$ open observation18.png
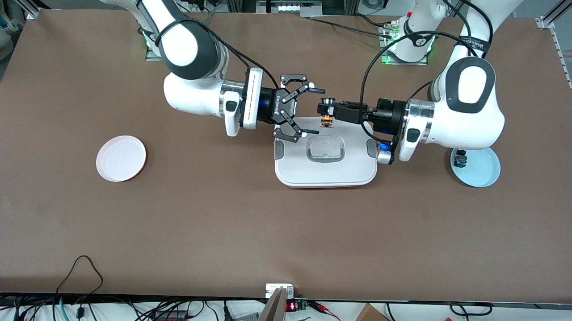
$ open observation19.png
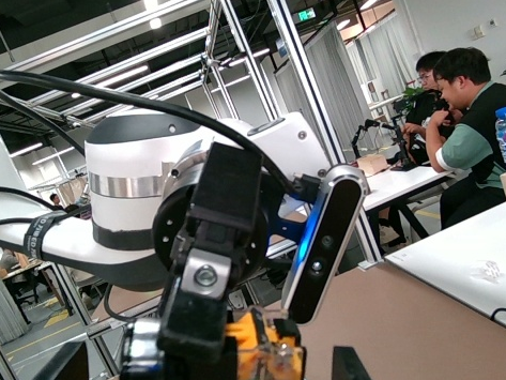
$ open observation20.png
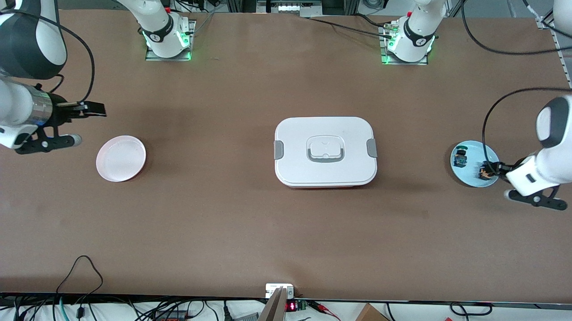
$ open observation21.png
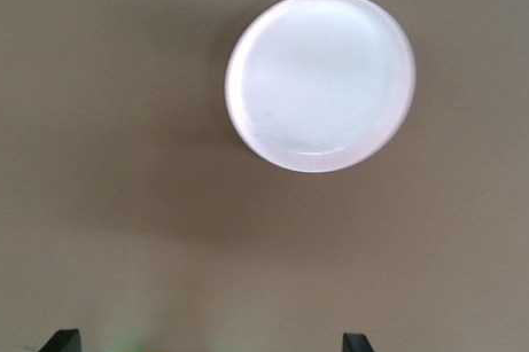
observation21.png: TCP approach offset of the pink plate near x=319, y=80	31 centimeters.
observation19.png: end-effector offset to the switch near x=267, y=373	2 centimeters to the right, then 2 centimeters down, then 3 centimeters forward.
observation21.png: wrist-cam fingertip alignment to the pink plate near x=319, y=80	9 centimeters to the right, then 13 centimeters up.
